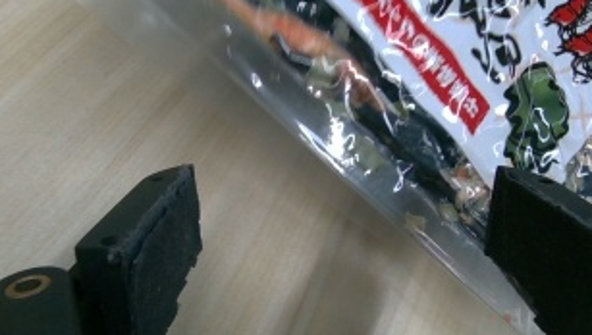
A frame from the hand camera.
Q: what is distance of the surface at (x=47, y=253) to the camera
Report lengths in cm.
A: 10.8 cm
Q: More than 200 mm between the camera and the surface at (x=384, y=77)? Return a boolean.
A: false
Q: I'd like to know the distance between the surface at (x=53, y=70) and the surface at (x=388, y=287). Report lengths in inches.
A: 4.8 in
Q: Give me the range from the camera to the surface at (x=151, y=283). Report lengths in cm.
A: 7.1 cm
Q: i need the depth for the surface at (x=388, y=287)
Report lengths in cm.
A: 12.8 cm
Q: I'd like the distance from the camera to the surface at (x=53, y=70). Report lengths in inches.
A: 5.0 in
